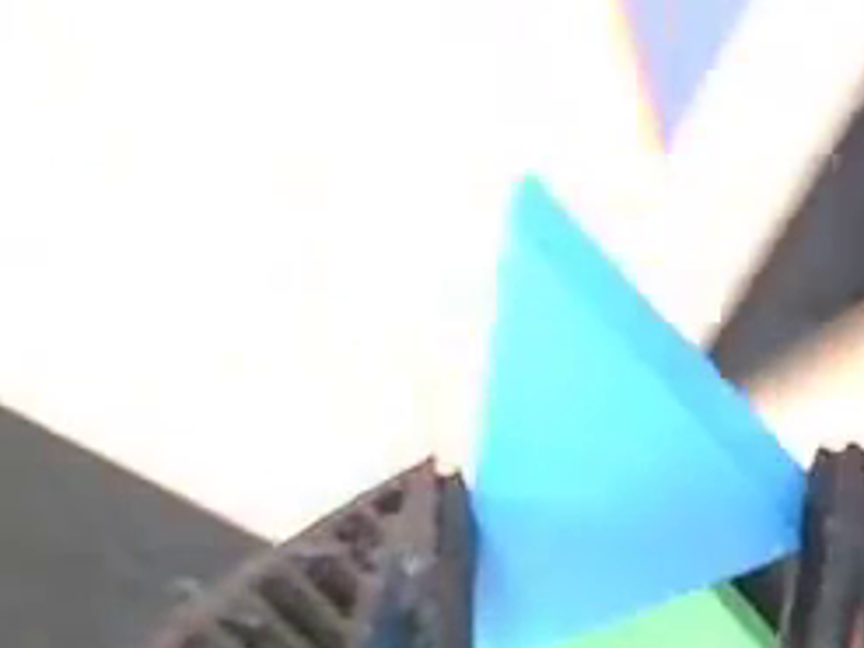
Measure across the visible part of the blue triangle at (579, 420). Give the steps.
Real size ≈ 2.2 cm
Endpoints: (485, 424), (754, 414)
Size in pixels = √((754 - 485)² + (424 - 414)²) = 269 px
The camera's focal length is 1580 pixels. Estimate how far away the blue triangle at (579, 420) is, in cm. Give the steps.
Distance = focal length · real size / size in pixels = 1580 · 2.2 / 269 = 12.9 cm
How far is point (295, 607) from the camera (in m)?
0.113
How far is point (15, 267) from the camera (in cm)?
18.5
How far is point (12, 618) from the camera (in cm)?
20.8
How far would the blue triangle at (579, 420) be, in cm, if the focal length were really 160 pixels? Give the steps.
Distance = focal length · real size / size in pixels = 160 · 2.2 / 269 = 1.3 cm
